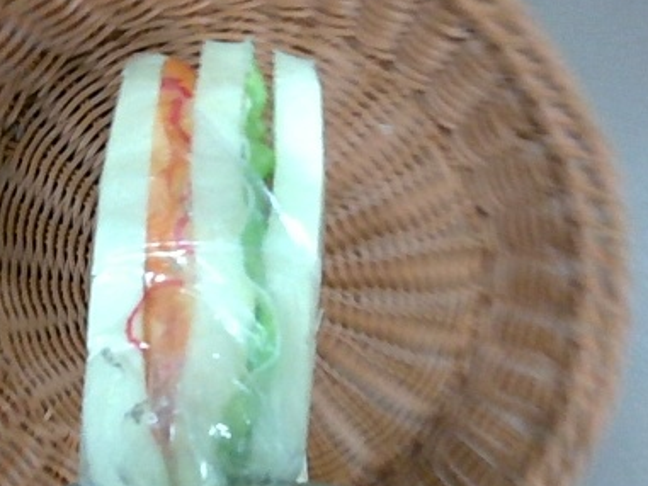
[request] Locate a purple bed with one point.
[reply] No purple bed visible.
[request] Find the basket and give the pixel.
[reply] (463, 252)
